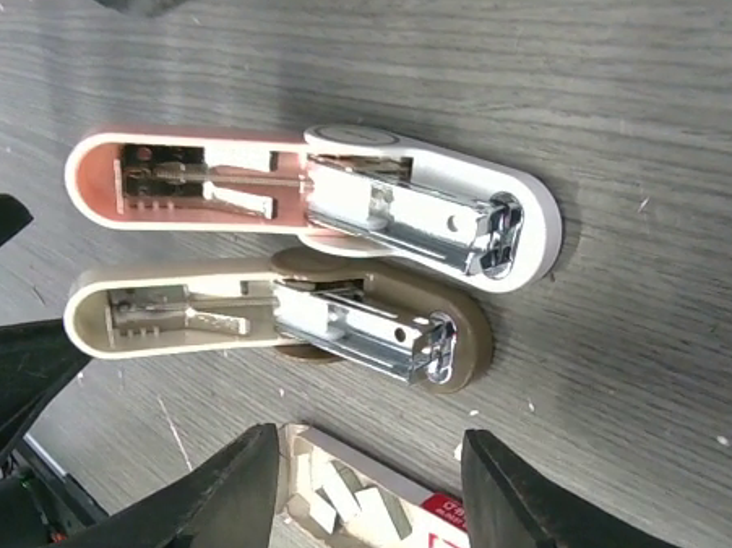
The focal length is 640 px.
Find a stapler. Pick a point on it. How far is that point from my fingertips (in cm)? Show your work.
Where the fingertips would meet: at (368, 442), depth ≈ 14.9 cm
Stapler: at (362, 192), depth ≈ 15.3 cm
Ahead = object depth − fingertip depth = 15.3 − 14.9 = 0.4 cm
Right of the fingertips ≈ -0.1 cm
Down from the fingertips ≈ -5.9 cm
Distance = √(ahead² + right² + down²) = √(0.4² + (-0.1)² + (-5.9)²) = 5.9 cm
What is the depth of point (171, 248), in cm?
25.8
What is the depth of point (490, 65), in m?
0.141
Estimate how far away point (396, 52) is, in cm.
15.6
